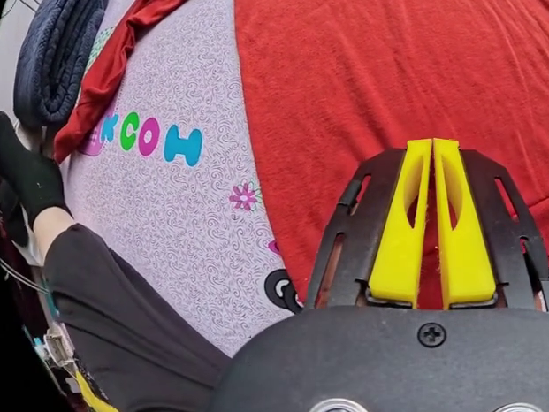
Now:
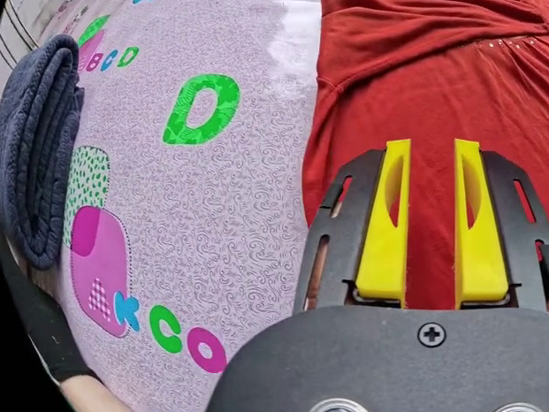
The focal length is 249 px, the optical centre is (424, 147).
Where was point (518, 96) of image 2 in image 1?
out of view
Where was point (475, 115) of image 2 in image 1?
out of view
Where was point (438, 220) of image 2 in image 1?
[341, 28]
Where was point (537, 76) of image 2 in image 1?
out of view
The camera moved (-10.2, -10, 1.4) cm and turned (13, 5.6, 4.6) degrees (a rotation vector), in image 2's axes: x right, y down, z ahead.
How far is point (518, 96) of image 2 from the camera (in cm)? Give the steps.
In image 1: out of view, so can't triangulate
Depth by eye: about 25.6 cm
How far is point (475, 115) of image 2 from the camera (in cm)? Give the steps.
In image 1: out of view, so can't triangulate
Depth by eye: about 23.0 cm
